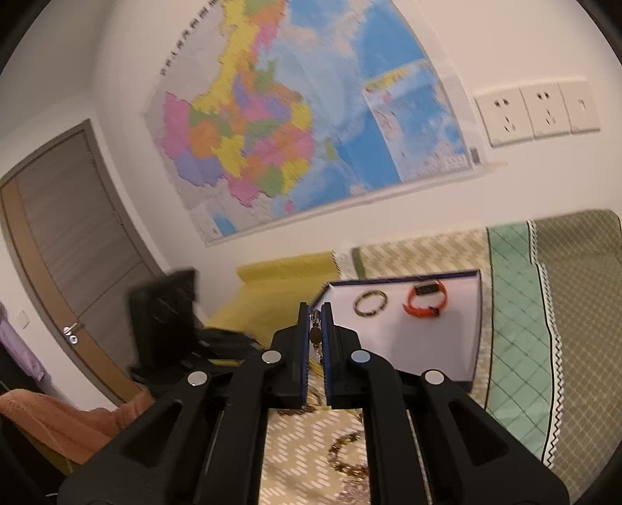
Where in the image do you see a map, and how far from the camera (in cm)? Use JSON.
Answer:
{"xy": [303, 117], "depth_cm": 41.8}

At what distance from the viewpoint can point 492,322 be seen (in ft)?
0.800

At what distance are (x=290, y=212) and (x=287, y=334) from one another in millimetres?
507

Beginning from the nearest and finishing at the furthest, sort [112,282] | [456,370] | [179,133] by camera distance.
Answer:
[456,370] → [179,133] → [112,282]

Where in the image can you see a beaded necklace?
[316,335]

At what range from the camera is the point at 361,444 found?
202 mm

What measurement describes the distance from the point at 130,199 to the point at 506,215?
6.020ft

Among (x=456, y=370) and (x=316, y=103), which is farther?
(x=316, y=103)

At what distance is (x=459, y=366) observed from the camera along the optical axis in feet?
0.740

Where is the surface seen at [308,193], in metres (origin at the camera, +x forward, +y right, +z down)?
(0.525, -0.011, -0.126)

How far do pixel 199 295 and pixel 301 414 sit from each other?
1.325 metres

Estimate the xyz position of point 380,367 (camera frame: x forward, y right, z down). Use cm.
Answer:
(7.1, 2.2, 3.9)

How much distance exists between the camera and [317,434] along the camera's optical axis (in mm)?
238

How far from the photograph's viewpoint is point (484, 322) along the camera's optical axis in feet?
0.830

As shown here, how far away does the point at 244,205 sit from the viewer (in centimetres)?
65.9

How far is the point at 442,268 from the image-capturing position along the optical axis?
1.371ft

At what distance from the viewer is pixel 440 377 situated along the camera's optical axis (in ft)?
0.207

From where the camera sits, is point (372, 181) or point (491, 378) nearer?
point (491, 378)

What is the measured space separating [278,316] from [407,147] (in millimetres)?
438
